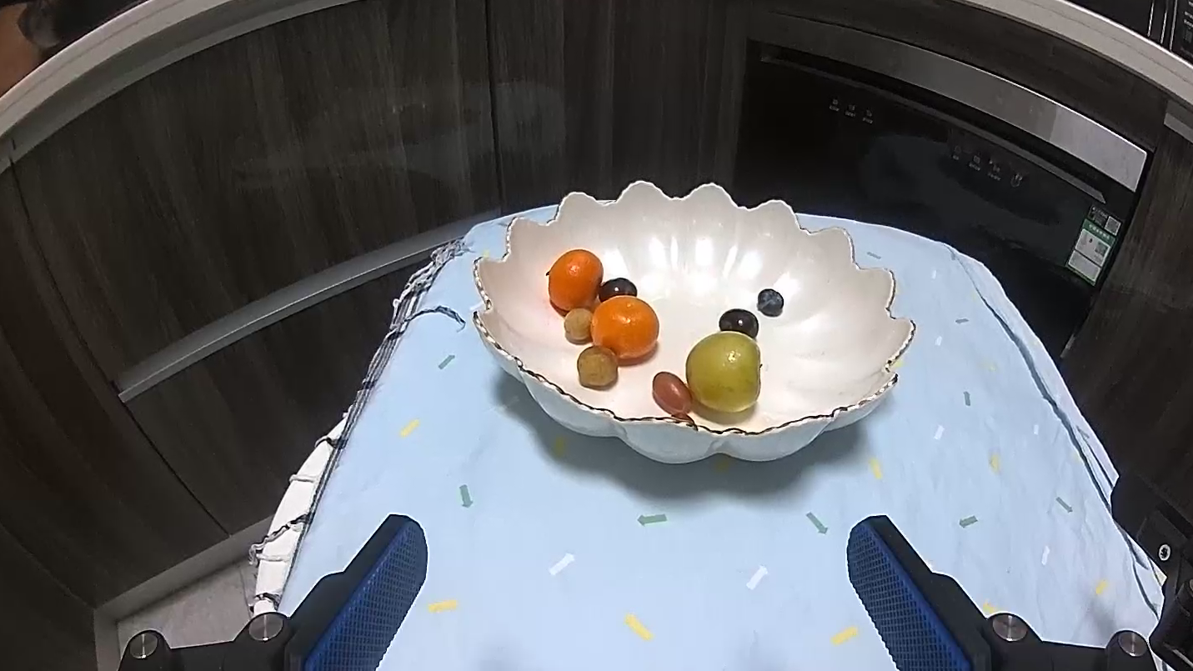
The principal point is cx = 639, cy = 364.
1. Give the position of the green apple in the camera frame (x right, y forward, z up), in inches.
(2.0, 11.2, 0.0)
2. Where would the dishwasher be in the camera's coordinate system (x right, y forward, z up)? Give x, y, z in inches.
(14.7, 20.2, 10.5)
